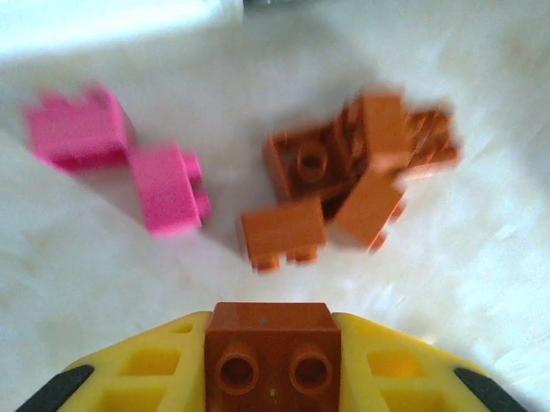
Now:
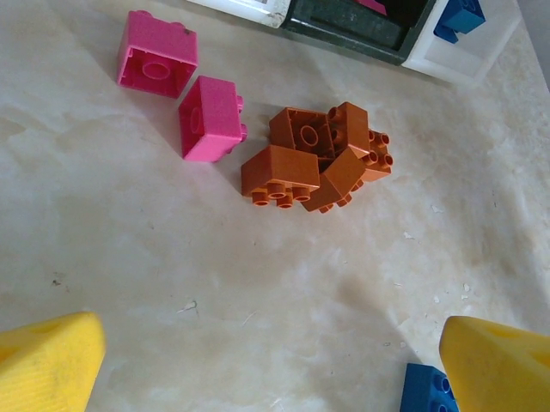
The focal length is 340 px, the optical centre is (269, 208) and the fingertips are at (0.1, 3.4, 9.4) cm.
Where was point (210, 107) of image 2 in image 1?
[148, 192]
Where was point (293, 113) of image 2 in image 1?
[282, 141]
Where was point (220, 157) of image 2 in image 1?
[202, 221]
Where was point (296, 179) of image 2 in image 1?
[291, 246]
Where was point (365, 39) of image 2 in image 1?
out of view
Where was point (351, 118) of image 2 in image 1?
[373, 117]
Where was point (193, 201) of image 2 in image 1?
[182, 284]
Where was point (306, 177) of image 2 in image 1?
[304, 238]
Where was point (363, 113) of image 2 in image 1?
[394, 100]
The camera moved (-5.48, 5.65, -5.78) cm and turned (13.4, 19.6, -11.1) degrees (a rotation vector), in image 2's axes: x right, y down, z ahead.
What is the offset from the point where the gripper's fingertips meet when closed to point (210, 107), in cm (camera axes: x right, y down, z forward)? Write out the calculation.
Match in image 1: (148, 192)
Lens distortion: small
Corrected for the turn = (148, 192) rotated by (-13.4, -19.6, 11.1) degrees = (-11, 236)
Parallax in x = -11 - 210 = -221 px
Pixels from centre = -11 - 269 = -280 px
Depth = (focal length * move right - pixels from centre * move ahead) / parallax = (340 * (-5.48) - (-280) * (-5.78)) / (-221) = (-1863.2 - 1618.4) / (-221) = -3481.6 / (-221) = 15.8 cm
Right of the camera = (x - centre x) * depth / focal length = (210 - 269) * 15.8 / 340 = -2.7 cm
Down from the camera = (y - centre y) * depth / focal length = (107 - 208) * 15.8 / 340 = -4.7 cm
Offset = (right, down, depth) - fingertips = (-2.7, -4.7, 15.8) - (0.1, 3.4, 9.4) = (-2.8, -8.1, 6.4) cm
Is that point where the fingertips would close? no
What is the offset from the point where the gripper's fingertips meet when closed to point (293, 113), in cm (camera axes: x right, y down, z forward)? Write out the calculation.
Match in image 1: (282, 141)
Lens distortion: small
Corrected for the turn = (282, 141) rotated by (-13.4, -19.6, 11.1) degrees = (169, 213)
Parallax in x = 169 - 293 = -124 px
Pixels from centre = 169 - 269 = -100 px
Depth = (focal length * move right - pixels from centre * move ahead) / parallax = (340 * (-5.48) - (-100) * (-5.78)) / (-124) = (-1863.2 - 578) / (-124) = -2441.2 / (-124) = 19.7 cm
Right of the camera = (x - centre x) * depth / focal length = (293 - 269) * 19.7 / 340 = 1.4 cm
Down from the camera = (y - centre y) * depth / focal length = (113 - 208) * 19.7 / 340 = -5.5 cm
Offset = (right, down, depth) - fingertips = (1.4, -5.5, 19.7) - (0.1, 3.4, 9.4) = (1.3, -8.9, 10.3) cm
Is that point where the fingertips would close? no
